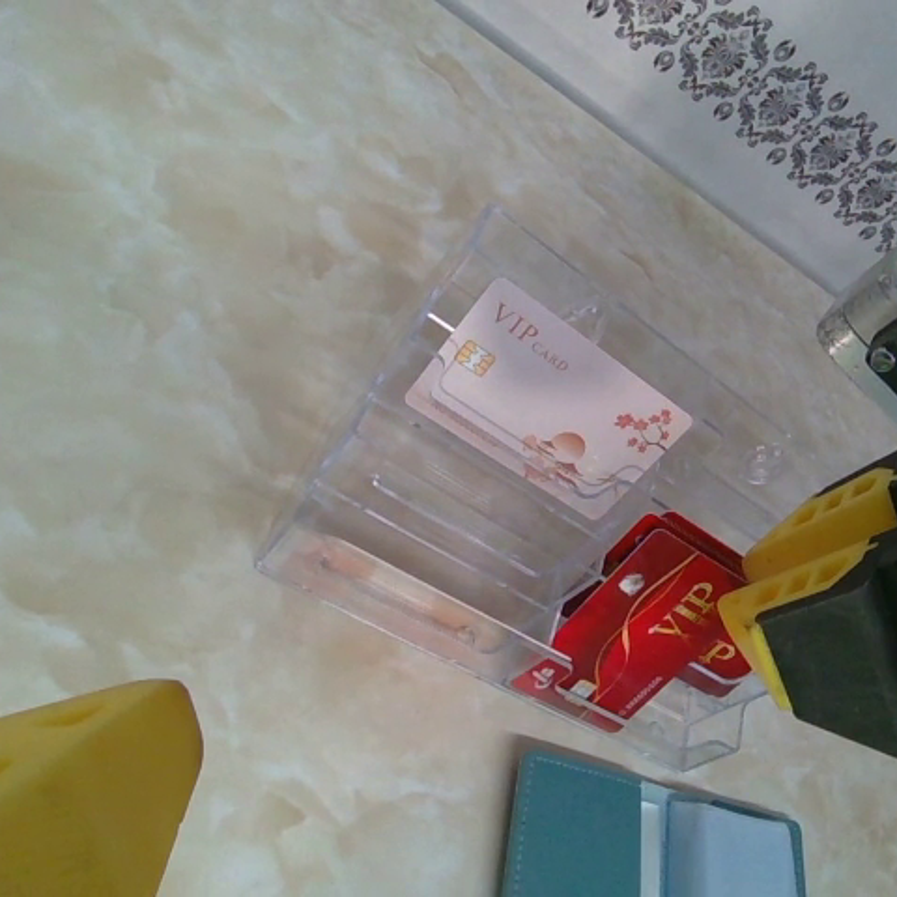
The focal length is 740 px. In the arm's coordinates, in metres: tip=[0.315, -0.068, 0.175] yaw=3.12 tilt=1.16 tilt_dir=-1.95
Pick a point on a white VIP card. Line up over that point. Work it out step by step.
White VIP card: pixel (518, 384)
Where the gripper would land: (197, 827)
Offset right in the picture ≈ 0.047 m
Offset up in the picture ≈ 0.131 m
Picture right, in the arm's axes = (cos(yaw), sin(yaw)) = (cos(3.12), sin(3.12)) = (-1.000, 0.022)
Picture up, in the arm's axes = (-sin(yaw), cos(yaw)) = (-0.022, -1.000)
Move = offset right × picture right + offset up × picture up = 0.047 × (-1.000, 0.022) + 0.131 × (-0.022, -1.000) = (-0.050, -0.130) m
Goal = tip + move = (0.315, -0.068) + (-0.050, -0.130) = (0.265, -0.198) m
Distance to move = √((-0.050)² + (-0.130)²) = 0.139 m
Lined up before the move (within 0.02 m)? 0.139 ≥ 0.02, so no
